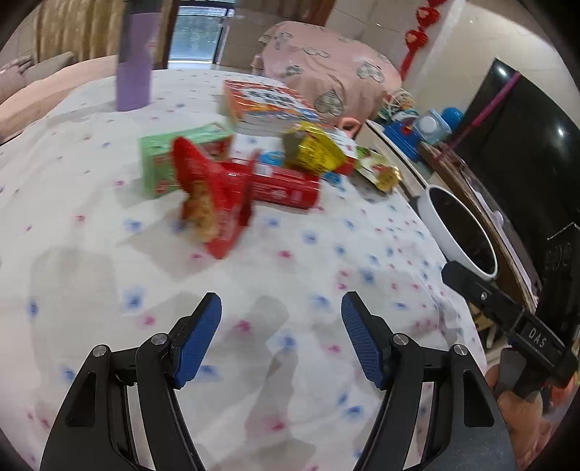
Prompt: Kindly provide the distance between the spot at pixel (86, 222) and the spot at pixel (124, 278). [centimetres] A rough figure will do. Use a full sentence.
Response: Measured point to point, the spot at pixel (86, 222) and the spot at pixel (124, 278) are 7 cm apart.

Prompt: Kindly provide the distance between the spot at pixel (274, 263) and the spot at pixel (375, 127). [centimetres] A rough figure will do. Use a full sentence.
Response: Measured point to point, the spot at pixel (274, 263) and the spot at pixel (375, 127) are 141 cm apart.

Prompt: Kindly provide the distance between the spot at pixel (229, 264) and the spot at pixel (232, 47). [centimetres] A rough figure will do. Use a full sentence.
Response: Measured point to point, the spot at pixel (229, 264) and the spot at pixel (232, 47) are 364 cm apart.

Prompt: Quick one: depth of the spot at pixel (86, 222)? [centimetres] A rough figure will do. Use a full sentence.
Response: From the viewpoint of this photo, the spot at pixel (86, 222) is 14 cm away.

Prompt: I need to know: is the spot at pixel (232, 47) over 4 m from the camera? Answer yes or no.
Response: no

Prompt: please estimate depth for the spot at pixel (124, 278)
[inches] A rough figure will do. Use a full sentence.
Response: Along the camera's viewing axis, the spot at pixel (124, 278) is 5 in out.

